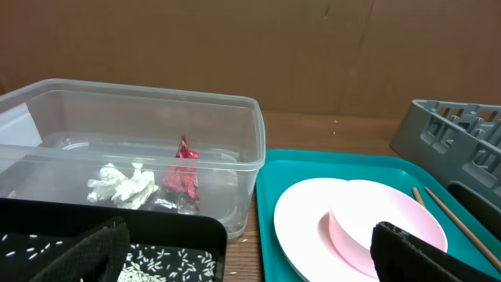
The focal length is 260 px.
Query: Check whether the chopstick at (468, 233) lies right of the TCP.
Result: yes
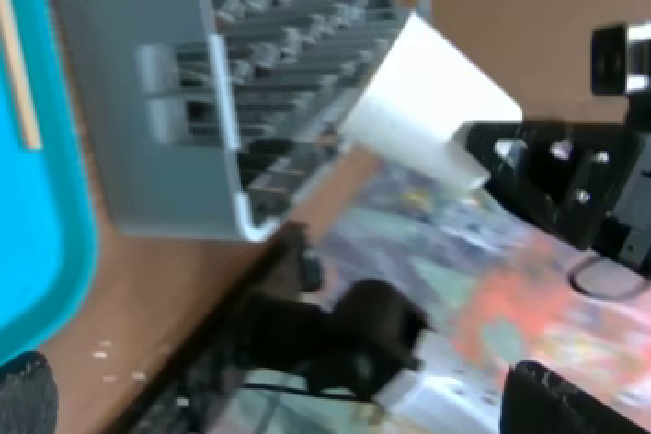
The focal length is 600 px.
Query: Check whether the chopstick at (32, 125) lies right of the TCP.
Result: no
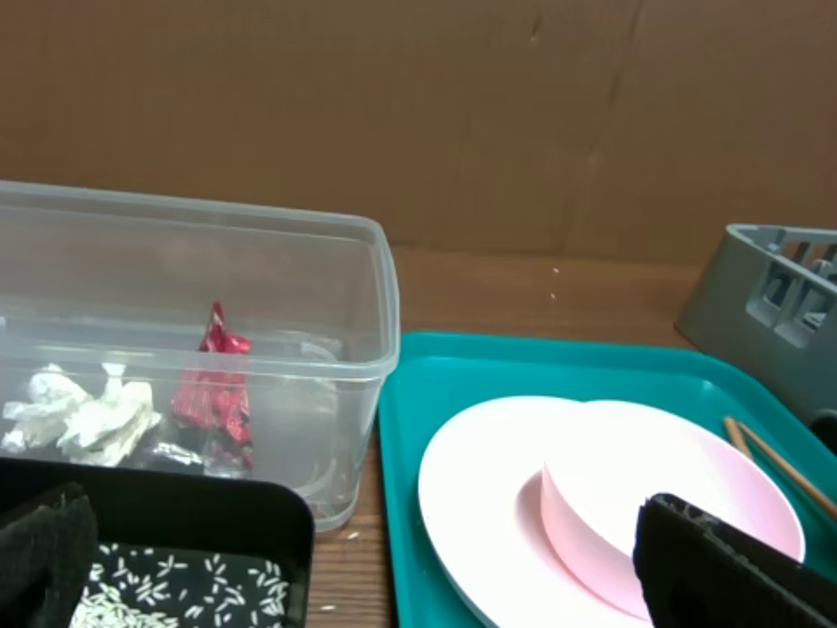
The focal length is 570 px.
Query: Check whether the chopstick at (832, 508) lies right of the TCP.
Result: yes
